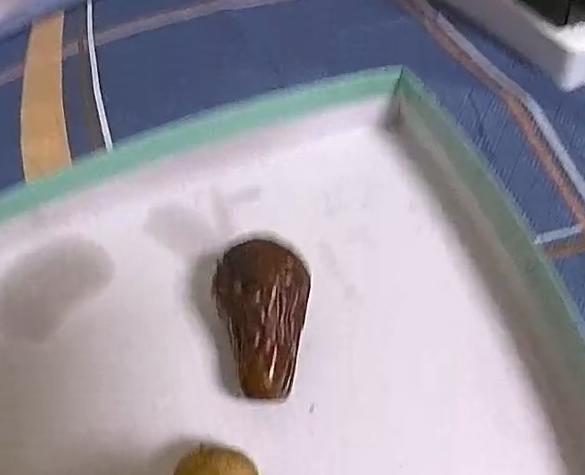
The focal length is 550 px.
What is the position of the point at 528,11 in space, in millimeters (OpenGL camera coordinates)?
(134, 136, -271)

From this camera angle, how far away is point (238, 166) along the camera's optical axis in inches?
9.48

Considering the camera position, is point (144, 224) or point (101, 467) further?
point (144, 224)

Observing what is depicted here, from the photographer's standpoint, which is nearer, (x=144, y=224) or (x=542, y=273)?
(x=542, y=273)

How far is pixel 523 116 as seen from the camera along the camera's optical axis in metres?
0.25

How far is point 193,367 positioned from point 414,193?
0.12 meters

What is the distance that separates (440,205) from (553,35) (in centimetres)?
13.7

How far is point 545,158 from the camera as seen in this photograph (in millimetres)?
235

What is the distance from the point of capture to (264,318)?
16.8cm

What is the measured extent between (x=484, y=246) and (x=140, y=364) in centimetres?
13.8

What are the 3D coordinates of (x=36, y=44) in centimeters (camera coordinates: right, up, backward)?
(-16.6, 14.7, -33.9)

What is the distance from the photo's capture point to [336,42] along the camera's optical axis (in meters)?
0.29

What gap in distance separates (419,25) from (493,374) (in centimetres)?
21.5

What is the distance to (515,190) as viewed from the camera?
22.6 cm

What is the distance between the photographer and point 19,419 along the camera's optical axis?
18.0 centimetres

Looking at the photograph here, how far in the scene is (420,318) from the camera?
0.19 m

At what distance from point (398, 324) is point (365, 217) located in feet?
0.16

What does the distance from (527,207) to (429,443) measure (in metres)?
0.11

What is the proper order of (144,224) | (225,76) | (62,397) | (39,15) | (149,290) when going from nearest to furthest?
(62,397) → (149,290) → (144,224) → (225,76) → (39,15)

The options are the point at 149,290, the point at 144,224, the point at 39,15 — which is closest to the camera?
the point at 149,290

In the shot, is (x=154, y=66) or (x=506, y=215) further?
(x=154, y=66)

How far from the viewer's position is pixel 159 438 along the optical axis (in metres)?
0.17

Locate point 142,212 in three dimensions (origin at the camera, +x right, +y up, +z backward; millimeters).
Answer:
(-64, 12, -232)
